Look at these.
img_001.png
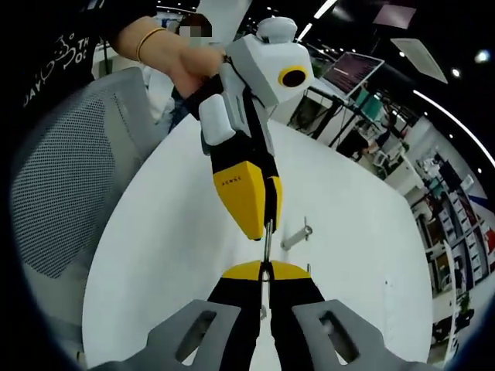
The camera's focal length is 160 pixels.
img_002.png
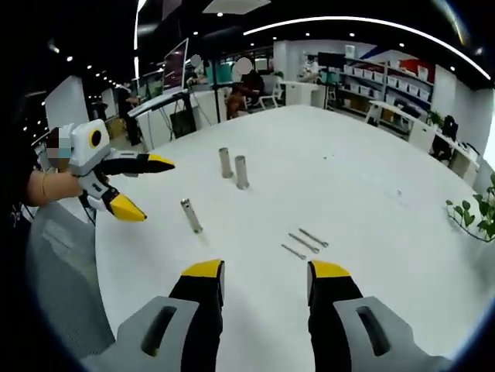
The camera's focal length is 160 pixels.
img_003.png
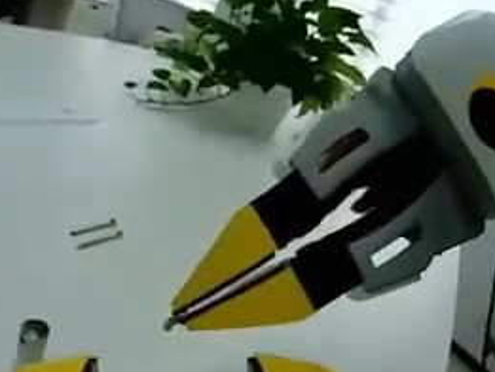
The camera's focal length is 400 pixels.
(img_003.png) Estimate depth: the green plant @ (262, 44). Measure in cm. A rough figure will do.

It's roughly 78 centimeters from the lens.

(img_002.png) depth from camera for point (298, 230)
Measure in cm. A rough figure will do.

It's roughly 24 centimeters from the lens.

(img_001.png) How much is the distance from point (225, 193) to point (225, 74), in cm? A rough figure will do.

That's roughly 9 centimeters.

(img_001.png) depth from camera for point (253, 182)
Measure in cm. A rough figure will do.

Roughly 10 centimeters.

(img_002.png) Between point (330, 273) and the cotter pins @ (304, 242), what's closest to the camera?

That's point (330, 273).

